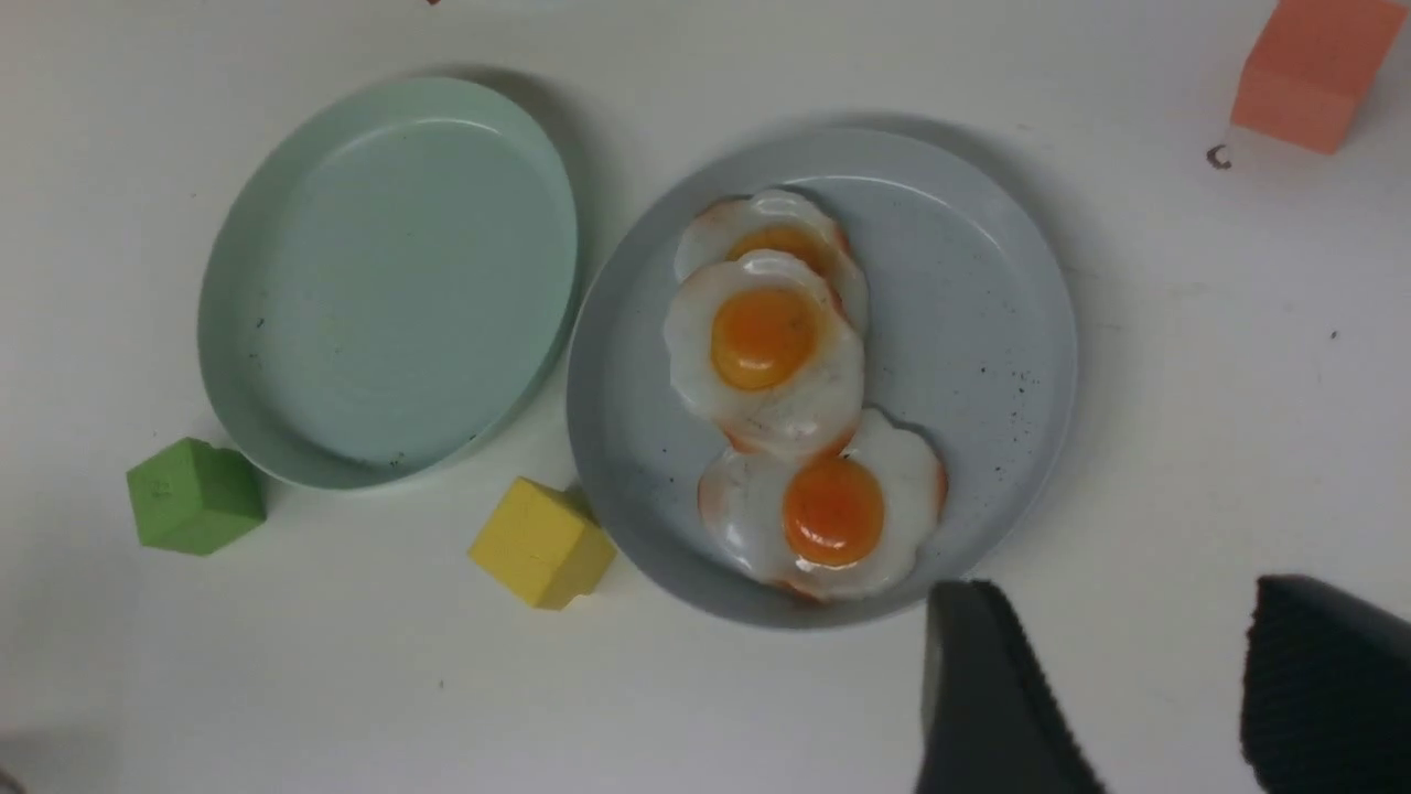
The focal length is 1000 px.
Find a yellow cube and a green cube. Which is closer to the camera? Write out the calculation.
Yellow cube: pixel (541, 540), depth ≈ 35.4 cm
Green cube: pixel (193, 496), depth ≈ 40.9 cm
Comparison: 35.4 < 40.9
Closer: yellow cube
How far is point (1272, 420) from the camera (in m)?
0.32
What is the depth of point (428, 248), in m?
0.44
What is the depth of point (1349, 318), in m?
0.32
